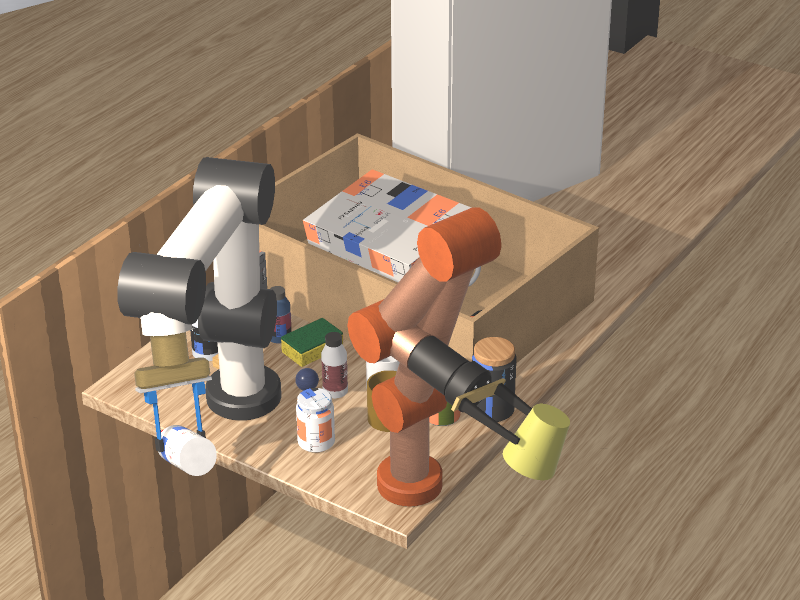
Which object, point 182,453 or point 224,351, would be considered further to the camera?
point 224,351

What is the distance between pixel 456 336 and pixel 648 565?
3.903 ft

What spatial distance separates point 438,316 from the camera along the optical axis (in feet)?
8.495

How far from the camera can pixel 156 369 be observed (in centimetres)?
272.4

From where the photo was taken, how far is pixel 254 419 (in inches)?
120.26

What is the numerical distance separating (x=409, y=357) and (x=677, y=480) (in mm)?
1799

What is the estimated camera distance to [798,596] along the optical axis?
390.0 cm

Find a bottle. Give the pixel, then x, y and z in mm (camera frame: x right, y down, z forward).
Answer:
[334, 366], at (-117, 119, 3063)

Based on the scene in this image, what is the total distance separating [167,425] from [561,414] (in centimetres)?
83.3

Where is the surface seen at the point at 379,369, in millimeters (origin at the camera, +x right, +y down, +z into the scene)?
(-37, 124, 3063)

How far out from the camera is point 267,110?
5848 millimetres

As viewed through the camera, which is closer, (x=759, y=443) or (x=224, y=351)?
(x=224, y=351)

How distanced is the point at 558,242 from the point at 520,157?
0.316m

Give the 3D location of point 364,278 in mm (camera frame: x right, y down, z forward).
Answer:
(-65, -39, 3139)

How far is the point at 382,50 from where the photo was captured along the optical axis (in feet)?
13.091

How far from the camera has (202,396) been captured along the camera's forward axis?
3.111 m

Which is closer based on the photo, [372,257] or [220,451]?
[220,451]

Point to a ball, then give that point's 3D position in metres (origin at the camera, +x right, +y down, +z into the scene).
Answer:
(306, 379), at (-0.169, 0.144, 3.094)

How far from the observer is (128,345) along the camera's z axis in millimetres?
3498
